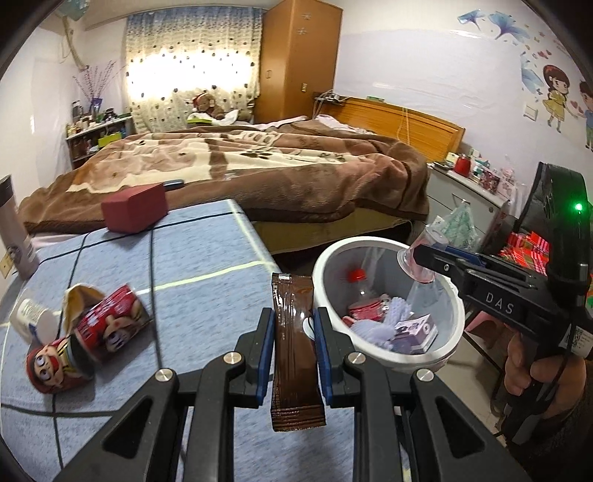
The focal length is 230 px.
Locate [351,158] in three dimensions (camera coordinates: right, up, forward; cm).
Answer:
(26.2, 44.1, 94.0)

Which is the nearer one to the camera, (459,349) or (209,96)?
(459,349)

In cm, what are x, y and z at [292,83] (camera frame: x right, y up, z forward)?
(-0.9, 155.9, 163.5)

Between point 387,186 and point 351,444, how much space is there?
895mm

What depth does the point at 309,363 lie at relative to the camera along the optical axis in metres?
0.10

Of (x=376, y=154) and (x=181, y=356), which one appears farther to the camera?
(x=376, y=154)

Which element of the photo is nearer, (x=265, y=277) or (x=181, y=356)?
(x=181, y=356)

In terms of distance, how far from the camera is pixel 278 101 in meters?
1.78

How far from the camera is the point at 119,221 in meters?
0.31

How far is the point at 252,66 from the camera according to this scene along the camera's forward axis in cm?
186.2

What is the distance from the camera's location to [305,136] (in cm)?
107.9

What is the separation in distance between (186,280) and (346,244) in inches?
9.66

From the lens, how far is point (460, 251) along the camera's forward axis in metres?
0.17

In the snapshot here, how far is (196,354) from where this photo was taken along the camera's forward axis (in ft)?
0.65

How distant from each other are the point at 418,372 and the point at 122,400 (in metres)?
0.24

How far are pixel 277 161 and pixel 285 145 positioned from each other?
271 millimetres

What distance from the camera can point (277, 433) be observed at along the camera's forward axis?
5.83 inches

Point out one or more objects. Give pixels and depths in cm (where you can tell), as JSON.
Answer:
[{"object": "white tub", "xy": [32, 319]}, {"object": "brown sachet", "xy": [294, 352], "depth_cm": 10.4}, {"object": "black cable", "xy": [152, 278]}, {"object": "red-capped bottle", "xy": [361, 287], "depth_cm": 38.5}, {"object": "white trash bin", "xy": [388, 297]}, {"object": "small carton", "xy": [416, 329], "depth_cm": 27.1}]
